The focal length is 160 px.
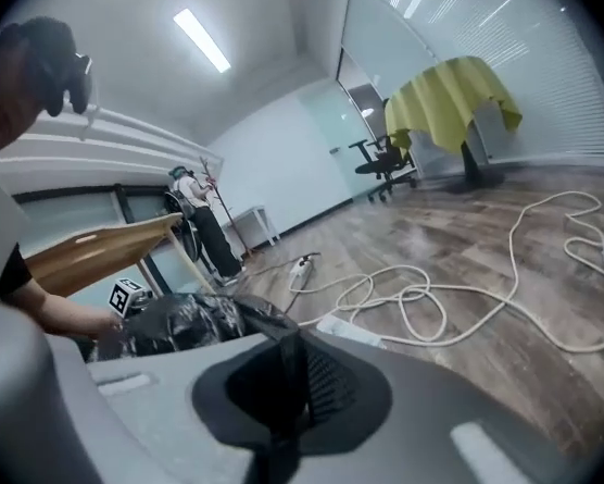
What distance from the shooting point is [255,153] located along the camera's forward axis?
301.8 cm

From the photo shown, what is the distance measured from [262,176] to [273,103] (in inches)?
61.30

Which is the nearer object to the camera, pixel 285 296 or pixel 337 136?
pixel 285 296

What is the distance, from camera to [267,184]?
3141 millimetres

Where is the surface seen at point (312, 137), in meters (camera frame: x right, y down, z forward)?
(0.206, -2.003, 2.860)

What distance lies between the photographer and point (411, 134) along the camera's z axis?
69.19 inches

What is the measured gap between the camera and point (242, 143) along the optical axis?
117.41 inches

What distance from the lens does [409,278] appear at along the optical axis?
452 millimetres

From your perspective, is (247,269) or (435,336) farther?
(247,269)

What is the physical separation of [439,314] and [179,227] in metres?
2.244

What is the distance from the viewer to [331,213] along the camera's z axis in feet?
9.804

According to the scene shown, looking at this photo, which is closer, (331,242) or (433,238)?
(433,238)

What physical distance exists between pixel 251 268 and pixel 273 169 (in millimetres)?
2091

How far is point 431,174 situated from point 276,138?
273.3 centimetres

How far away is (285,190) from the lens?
3.148 meters

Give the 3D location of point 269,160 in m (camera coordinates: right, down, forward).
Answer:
(-0.624, -1.617, 3.030)

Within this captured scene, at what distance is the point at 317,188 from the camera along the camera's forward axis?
3097 mm

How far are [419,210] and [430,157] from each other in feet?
4.605

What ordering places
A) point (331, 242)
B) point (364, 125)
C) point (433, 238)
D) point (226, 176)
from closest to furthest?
point (433, 238) → point (331, 242) → point (364, 125) → point (226, 176)

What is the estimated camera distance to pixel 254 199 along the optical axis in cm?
322.8

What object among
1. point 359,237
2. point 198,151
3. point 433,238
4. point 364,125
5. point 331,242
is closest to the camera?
point 433,238

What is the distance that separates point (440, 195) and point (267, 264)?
163.5cm

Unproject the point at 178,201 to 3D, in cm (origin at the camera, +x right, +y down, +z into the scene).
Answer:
(-136.0, -45.9, 153.3)
